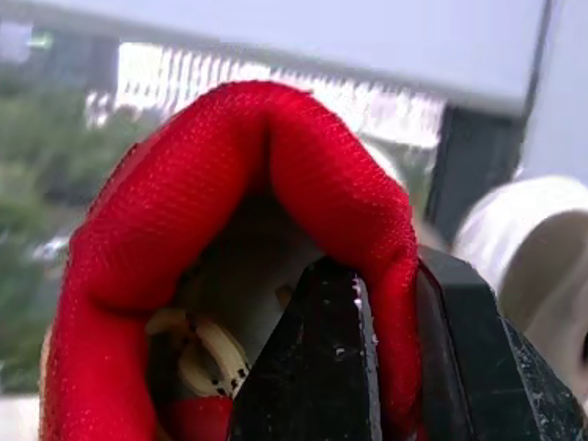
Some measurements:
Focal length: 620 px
1. Tell me the distance between the camera and the red collar at column 244, row 171. No need to be exact. Write numbers in words.
seventy-nine millimetres
2. Measure the straight-line distance from the point at column 429, row 264 to the point at column 401, row 389. No need to be exact. Write numbers in words.
nineteen millimetres
3. Let me check the distance from the point at column 418, row 82 to the point at column 346, row 156. No need to be exact. Write numbers in words.
one thousand thirty-nine millimetres
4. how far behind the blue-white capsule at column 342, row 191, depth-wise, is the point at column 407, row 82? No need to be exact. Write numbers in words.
no blue-white capsule visible
